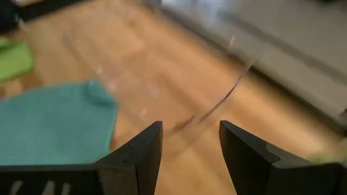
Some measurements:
After going 8.5 centimetres forward, am I still short of the teal towel at (x=55, y=124)?
Yes.
Please say if the teal towel at (x=55, y=124) is on the left or right of the tool.
Left.
